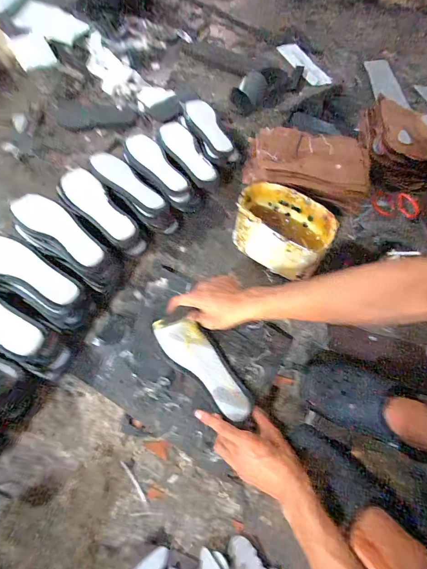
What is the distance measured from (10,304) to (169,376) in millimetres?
299

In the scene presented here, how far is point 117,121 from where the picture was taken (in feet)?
2.953

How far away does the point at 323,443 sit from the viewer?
18.55 inches

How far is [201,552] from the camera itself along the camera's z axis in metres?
0.420

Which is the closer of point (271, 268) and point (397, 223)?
point (271, 268)

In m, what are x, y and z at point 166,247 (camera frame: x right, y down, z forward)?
(-0.105, -0.083, 0.663)

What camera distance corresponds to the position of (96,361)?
21.44 inches

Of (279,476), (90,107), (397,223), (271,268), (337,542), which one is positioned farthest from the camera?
(90,107)

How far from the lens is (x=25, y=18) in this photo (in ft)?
3.437

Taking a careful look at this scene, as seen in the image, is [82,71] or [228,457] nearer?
[228,457]

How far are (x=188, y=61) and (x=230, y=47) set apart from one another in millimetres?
187

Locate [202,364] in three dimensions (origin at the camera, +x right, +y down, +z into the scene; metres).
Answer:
(-0.020, 0.145, 0.534)

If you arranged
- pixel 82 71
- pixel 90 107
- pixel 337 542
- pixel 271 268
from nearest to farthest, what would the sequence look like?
1. pixel 337 542
2. pixel 271 268
3. pixel 90 107
4. pixel 82 71

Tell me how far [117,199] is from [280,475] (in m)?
0.589

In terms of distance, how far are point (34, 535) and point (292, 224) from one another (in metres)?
0.694

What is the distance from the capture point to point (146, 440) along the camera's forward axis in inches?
19.52

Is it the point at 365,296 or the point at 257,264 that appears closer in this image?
the point at 365,296

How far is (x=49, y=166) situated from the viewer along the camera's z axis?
2.608 ft

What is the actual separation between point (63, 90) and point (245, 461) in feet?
3.761

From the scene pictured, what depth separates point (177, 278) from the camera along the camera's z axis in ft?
2.095

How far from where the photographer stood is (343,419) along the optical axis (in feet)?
1.597

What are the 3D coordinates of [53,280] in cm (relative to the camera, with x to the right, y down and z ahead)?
(-28.4, -0.8, 52.3)

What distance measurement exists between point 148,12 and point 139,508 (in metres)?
1.557
